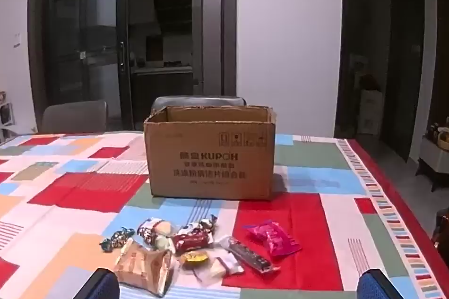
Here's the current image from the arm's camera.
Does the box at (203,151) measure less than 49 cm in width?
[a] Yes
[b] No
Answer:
a
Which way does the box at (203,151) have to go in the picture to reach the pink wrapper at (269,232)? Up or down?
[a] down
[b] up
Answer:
a
